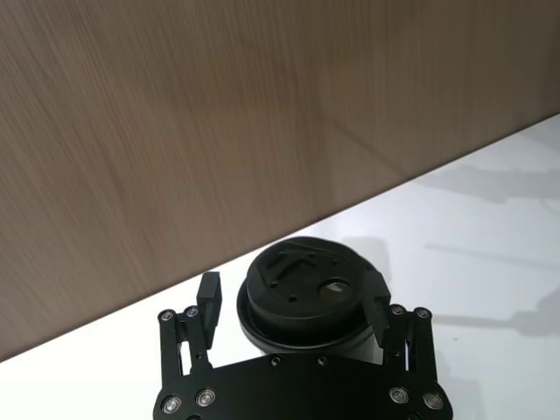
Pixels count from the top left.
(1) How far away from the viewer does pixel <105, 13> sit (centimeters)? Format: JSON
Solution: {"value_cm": 26.4}
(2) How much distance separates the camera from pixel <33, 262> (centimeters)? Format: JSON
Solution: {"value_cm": 30.5}
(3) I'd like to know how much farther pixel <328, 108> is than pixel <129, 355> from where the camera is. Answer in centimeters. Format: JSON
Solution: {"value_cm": 10.0}
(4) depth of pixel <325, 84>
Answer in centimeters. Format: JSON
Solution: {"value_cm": 38.7}
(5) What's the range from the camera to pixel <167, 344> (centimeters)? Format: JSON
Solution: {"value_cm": 15.3}
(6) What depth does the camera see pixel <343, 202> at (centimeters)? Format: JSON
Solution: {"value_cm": 47.0}
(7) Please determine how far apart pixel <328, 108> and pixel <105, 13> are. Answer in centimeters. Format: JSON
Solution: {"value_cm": 23.9}
